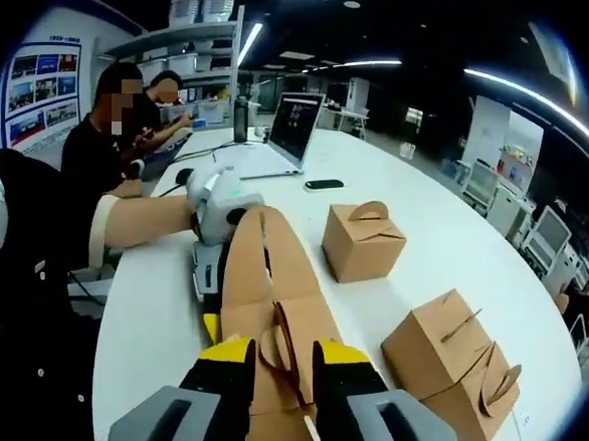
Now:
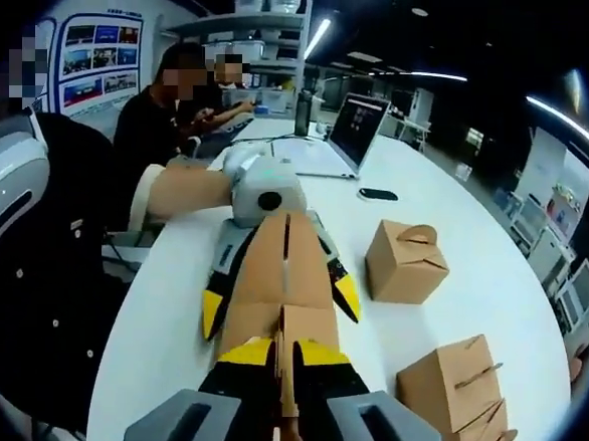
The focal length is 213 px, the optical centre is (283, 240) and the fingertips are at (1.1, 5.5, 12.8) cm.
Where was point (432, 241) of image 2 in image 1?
[384, 216]
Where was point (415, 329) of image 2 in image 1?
[386, 300]
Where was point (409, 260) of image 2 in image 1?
[365, 237]
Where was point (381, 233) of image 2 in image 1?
[332, 218]
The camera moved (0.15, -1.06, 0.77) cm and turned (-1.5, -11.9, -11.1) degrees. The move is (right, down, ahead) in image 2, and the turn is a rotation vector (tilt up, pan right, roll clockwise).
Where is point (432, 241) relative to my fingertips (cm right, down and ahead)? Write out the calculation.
In image 1: (384, 216)
Lens distortion: too large to triangulate
Depth by eye ~ 25.2 cm
Right of the camera ~ 21.5 cm
Down from the camera ~ 0.1 cm
Offset = (right, down, depth) - fingertips = (21.5, 0.1, 25.2) - (1.1, 5.5, 12.8) = (20.4, -5.4, 12.4) cm
Is that point where the fingertips would close? no
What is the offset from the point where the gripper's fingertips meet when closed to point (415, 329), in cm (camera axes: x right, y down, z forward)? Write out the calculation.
In image 1: (386, 300)
Lens distortion: too large to triangulate
Depth by eye ~ 24.6 cm
Right of the camera ~ 19.3 cm
Down from the camera ~ 13.0 cm
Offset = (right, down, depth) - fingertips = (19.3, 13.0, 24.6) - (1.1, 5.5, 12.8) = (18.2, 7.5, 11.8) cm
Is that point where the fingertips would close? no
